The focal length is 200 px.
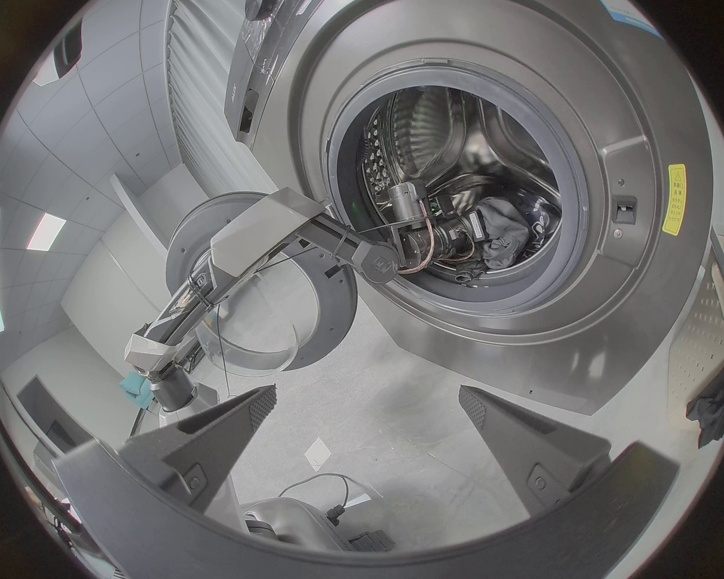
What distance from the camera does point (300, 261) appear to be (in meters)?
0.354

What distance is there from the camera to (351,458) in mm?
461

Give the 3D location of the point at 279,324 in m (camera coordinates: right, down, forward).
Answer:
(-0.191, 0.081, 0.424)

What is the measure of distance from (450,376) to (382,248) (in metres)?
0.457

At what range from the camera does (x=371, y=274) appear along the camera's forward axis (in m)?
0.255

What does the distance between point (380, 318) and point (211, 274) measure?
44.0cm

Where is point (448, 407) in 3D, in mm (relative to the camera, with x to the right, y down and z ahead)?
(229, 316, 445)

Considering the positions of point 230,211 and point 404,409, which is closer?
point 230,211

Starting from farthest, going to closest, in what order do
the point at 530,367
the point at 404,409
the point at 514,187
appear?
the point at 404,409, the point at 514,187, the point at 530,367

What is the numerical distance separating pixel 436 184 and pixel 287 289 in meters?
0.444

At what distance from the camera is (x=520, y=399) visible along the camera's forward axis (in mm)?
353

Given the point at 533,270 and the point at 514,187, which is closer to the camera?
the point at 533,270

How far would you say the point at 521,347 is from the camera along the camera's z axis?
0.808ft

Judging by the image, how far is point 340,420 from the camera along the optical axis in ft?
1.908

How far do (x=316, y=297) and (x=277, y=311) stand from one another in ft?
0.318

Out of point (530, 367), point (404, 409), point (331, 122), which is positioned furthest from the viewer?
point (404, 409)

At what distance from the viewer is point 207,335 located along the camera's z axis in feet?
1.212

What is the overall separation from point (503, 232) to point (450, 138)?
0.242m

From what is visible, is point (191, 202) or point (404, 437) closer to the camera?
point (404, 437)

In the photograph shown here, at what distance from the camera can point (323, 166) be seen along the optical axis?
0.853ft

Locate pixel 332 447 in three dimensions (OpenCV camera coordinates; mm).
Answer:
(-98, 508, 515)

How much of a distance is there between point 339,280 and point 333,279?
0.013 meters

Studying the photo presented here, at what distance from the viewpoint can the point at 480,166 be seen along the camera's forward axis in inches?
13.19
